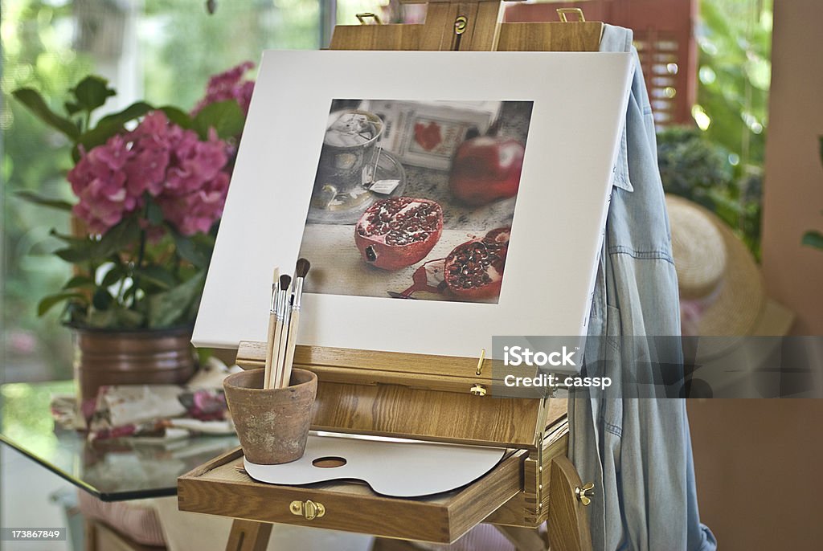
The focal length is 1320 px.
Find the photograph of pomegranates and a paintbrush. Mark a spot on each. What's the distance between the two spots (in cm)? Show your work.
Photograph of pomegranates: at (415, 198), depth ~ 165.9 cm
Paintbrush: at (294, 317), depth ~ 159.2 cm
Offset across the image ~ 20.8 cm
Depth offset = 165.9 - 159.2 = 6.7 cm
Distance = sqrt(offset across the image**2 + depth offset**2) = sqrt(20.8**2 + 6.7**2) = 21.9 cm
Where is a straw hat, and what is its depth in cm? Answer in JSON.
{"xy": [720, 275], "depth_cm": 275.4}
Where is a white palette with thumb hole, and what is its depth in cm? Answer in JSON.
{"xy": [383, 466], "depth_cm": 153.7}
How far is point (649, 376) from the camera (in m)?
1.658
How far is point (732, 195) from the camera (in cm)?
321.1
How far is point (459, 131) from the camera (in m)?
1.665
